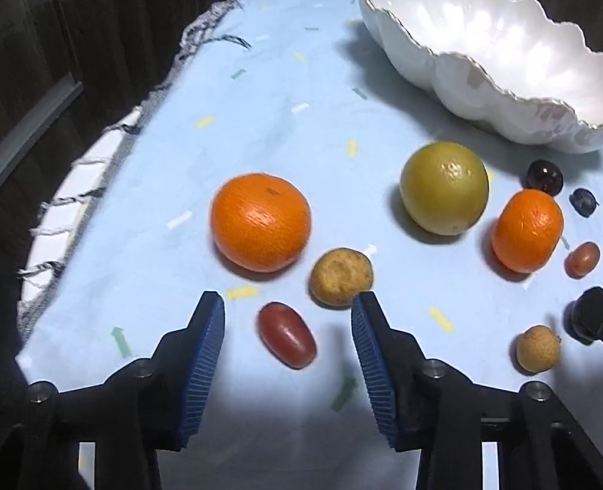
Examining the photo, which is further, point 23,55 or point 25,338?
point 23,55

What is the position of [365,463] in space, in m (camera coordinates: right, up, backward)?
(0.025, -0.085, -0.121)

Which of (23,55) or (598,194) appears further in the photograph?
(23,55)

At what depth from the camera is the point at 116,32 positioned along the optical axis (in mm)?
384

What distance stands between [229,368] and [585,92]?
0.386 m

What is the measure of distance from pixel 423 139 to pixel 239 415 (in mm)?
195

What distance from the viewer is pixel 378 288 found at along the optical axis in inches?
6.44

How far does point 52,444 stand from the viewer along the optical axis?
0.052 m

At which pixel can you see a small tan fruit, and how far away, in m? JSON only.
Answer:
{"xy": [537, 347], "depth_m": 0.133}

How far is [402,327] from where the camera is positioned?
154 millimetres

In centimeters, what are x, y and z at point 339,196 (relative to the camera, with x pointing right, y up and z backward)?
(2.0, 2.6, -19.2)

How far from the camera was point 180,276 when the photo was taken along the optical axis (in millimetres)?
158

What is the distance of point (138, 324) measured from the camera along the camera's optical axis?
0.144 meters

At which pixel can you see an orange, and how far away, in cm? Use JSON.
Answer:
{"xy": [261, 221], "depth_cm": 14.2}

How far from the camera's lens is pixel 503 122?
195 millimetres

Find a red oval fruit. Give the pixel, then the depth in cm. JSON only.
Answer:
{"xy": [285, 333], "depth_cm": 13.7}

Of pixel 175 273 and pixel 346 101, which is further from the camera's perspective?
pixel 346 101

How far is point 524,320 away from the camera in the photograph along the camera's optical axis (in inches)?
6.16

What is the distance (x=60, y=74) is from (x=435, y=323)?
0.442 metres

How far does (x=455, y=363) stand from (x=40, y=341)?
0.600 ft

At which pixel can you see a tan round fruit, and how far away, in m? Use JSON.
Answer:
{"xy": [342, 277], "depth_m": 0.145}
